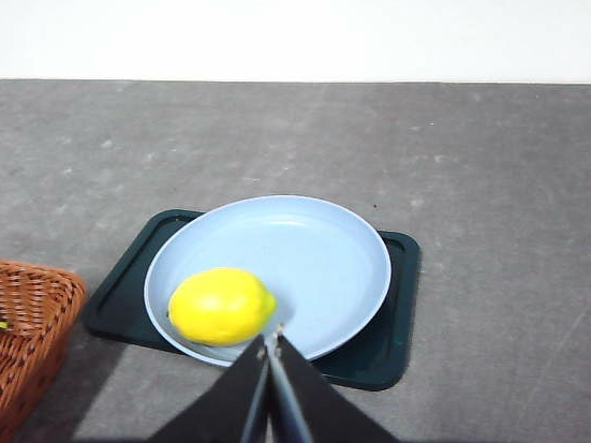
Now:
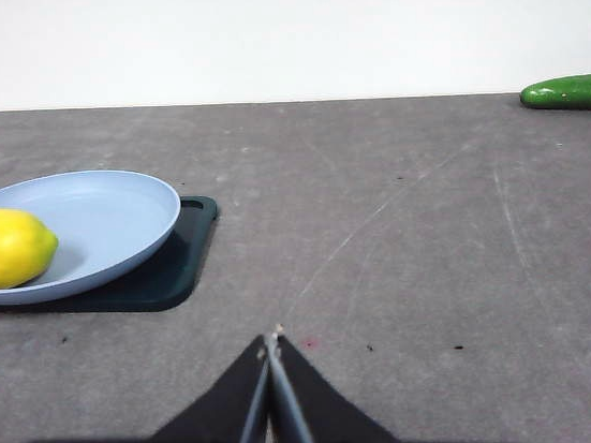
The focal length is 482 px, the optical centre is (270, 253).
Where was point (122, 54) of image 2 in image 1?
[303, 26]
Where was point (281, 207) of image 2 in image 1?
[492, 256]
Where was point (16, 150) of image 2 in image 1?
[201, 140]
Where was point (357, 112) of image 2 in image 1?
[574, 106]
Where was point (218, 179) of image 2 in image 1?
[413, 203]
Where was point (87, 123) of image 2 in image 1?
[263, 106]
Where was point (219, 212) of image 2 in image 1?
[421, 256]
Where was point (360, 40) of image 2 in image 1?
[590, 16]
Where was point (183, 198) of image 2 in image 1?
[384, 237]
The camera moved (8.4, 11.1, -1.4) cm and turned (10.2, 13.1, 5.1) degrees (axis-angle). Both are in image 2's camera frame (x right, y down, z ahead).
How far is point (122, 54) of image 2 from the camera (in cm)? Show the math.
Match in image 1: (303, 26)
Lens distortion: small
Without the rotation = (303, 26) rotated by (-10.2, -13.1, -5.1) degrees = (178, 124)
Shift in y = 124 - 54 = 70 px
Pixels from centre = 124 - 253 = -129 px
Depth = (focal length · move down - pixels from centre · move ahead) / shift = (482 · 11.1 - (-129) · (-1.4)) / 70 = (5350.2 - 180.6) / 70 = 5169.6 / 70 = 73.9 cm
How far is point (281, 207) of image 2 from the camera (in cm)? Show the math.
Match in image 1: (492, 256)
Lens distortion: small
Without the rotation = (492, 256) rotated by (-10.2, -13.1, -5.1) degrees = (374, 326)
Shift in y = 326 - 207 = 119 px
Pixels from centre = 326 - 253 = 73 px
Depth = (focal length · move down - pixels from centre · move ahead) / shift = (482 · 11.1 - 73 · (-1.4)) / 119 = (5350.2 - (-102.2)) / 119 = 5452.4 / 119 = 45.8 cm
